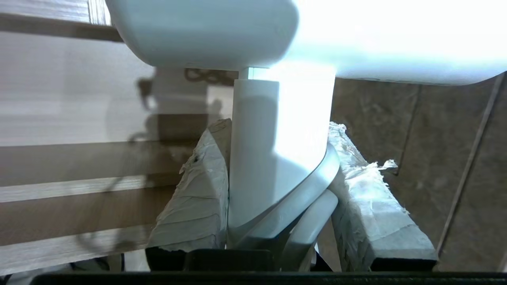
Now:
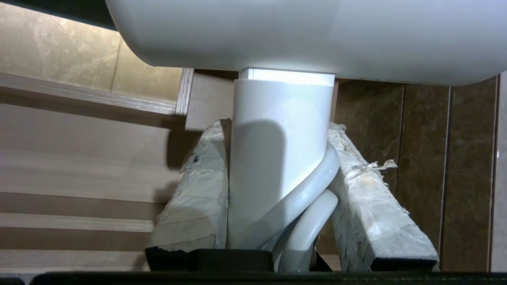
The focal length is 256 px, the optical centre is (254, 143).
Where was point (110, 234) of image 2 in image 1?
[49, 204]
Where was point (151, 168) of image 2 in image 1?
[95, 99]
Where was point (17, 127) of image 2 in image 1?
out of view
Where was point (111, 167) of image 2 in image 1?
[36, 105]
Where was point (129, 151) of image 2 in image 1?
[54, 79]
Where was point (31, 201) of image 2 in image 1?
out of view
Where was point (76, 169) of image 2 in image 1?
out of view
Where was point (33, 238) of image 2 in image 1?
out of view
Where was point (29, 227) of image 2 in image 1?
out of view
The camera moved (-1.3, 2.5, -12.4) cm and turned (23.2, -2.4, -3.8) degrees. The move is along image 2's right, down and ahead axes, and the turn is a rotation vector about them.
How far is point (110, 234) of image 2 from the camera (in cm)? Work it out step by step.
Same point in image 1: (49, 204)
Lens distortion: small
Without the rotation = (49, 204) rotated by (-23.2, 2.4, 3.8) degrees = (22, 311)
Shift in x = 22 - 110 = -88 px
Pixels from centre = 22 - 254 = -232 px
Depth = (focal length * move right - pixels from centre * move ahead) / shift = (256 * (-1.3) - (-232) * (-12.4)) / (-88) = (-332.8 - 2876.8) / (-88) = -3209.6 / (-88) = 36.5 cm
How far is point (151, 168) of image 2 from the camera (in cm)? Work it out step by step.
Same point in image 1: (95, 99)
Lens distortion: small
Without the rotation = (95, 99) rotated by (-23.2, 2.4, 3.8) degrees = (109, 194)
Shift in x = 109 - 151 = -42 px
Pixels from centre = 109 - 254 = -145 px
Depth = (focal length * move right - pixels from centre * move ahead) / shift = (256 * (-1.3) - (-145) * (-12.4)) / (-42) = (-332.8 - 1798) / (-42) = -2130.8 / (-42) = 50.7 cm
